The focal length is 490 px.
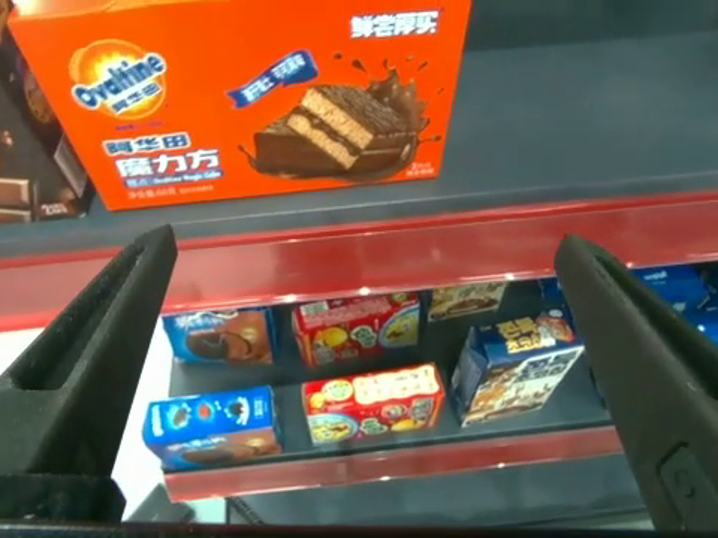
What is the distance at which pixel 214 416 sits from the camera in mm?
456

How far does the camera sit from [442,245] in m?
0.226

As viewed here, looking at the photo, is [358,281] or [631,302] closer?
[631,302]

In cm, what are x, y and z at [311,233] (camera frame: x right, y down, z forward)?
(-2.1, -1.5, 21.6)

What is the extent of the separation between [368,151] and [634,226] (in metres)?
0.130

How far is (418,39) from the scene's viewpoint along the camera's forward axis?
17.9 cm

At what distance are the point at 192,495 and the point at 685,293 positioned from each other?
560 mm

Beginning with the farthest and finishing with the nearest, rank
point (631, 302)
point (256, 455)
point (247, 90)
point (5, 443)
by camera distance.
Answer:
1. point (256, 455)
2. point (247, 90)
3. point (631, 302)
4. point (5, 443)

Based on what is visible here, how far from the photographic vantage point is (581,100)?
0.268 m

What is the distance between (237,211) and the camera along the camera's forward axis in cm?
21.7

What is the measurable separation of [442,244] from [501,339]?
0.247 metres

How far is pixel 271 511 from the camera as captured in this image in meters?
0.802

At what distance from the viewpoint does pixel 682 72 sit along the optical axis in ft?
0.937

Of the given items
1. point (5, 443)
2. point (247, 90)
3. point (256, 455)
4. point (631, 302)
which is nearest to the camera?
point (5, 443)

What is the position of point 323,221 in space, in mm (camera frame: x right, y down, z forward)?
(-16, -21, 220)

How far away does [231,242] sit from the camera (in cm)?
21.4

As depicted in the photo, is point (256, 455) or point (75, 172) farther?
point (256, 455)

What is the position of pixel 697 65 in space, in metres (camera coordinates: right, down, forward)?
(0.191, -0.115, 0.290)

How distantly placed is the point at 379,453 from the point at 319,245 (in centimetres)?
36.5

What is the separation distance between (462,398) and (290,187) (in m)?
0.361

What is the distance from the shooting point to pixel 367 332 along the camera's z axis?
546mm

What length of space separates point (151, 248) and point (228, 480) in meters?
0.467
